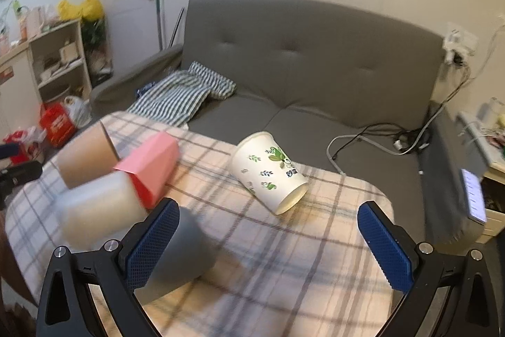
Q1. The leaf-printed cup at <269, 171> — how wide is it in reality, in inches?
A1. I'd estimate 2.4in.

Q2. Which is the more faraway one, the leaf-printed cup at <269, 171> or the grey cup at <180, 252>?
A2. I'd go with the leaf-printed cup.

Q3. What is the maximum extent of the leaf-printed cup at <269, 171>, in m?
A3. around 0.103m

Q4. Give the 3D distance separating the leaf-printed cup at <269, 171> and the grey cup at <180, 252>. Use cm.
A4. The distance is about 12.4cm.

